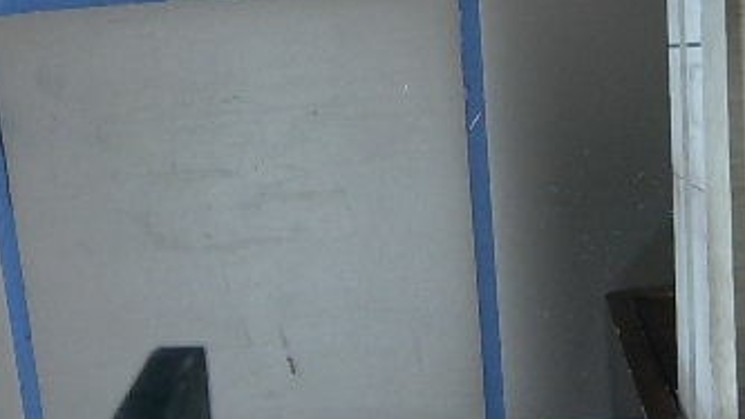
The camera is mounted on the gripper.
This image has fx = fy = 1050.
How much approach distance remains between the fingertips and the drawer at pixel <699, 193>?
19.7 centimetres from the fingertips.
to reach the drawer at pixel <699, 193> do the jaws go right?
Yes.
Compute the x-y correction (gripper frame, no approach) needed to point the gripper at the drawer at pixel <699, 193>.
You'd move 7.0 centimetres to the right and 3.4 centimetres down.
